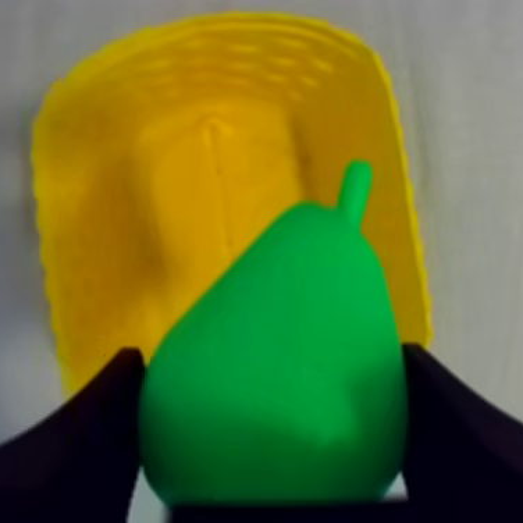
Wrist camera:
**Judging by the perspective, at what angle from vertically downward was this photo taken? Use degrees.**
About 2°

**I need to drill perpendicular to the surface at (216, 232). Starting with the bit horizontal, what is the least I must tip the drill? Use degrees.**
About 87°

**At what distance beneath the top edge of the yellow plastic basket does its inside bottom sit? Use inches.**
About 4.3 inches

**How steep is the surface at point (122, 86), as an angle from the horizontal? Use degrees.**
About 86°

